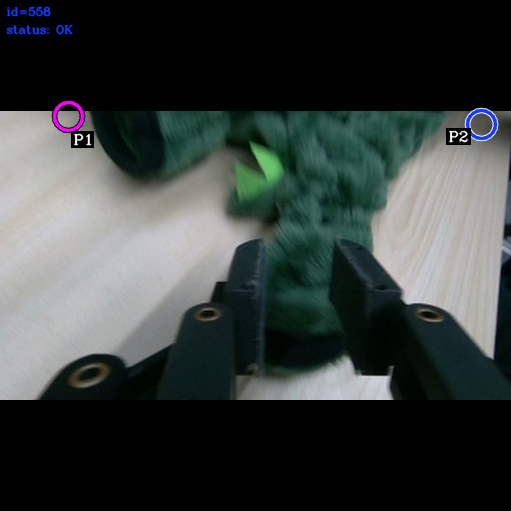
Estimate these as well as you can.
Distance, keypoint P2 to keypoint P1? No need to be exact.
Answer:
approximately 333 millimeters
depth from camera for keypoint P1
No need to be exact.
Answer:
approximately 162 millimeters
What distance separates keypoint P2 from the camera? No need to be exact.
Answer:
approximately 274 millimeters
